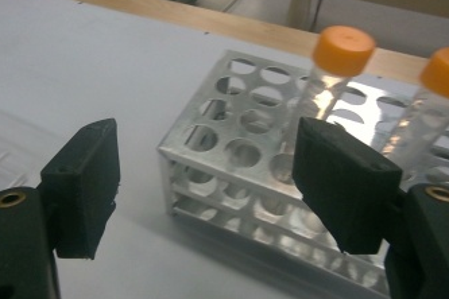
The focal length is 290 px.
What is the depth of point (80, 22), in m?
0.385
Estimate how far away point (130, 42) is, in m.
0.353
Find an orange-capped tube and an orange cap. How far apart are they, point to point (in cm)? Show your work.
Orange-capped tube: pixel (442, 97), depth ≈ 10.7 cm
Orange cap: pixel (345, 43), depth ≈ 11.0 cm
Offset in the image plane ≈ 4.0 cm
Depth offset = 11.0 - 10.7 = 0.3 cm
Straight-line distance = √(offset in the image plane² + depth offset²) = √(4.0² + 0.3²) = 4.0 cm
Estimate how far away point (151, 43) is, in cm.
35.1
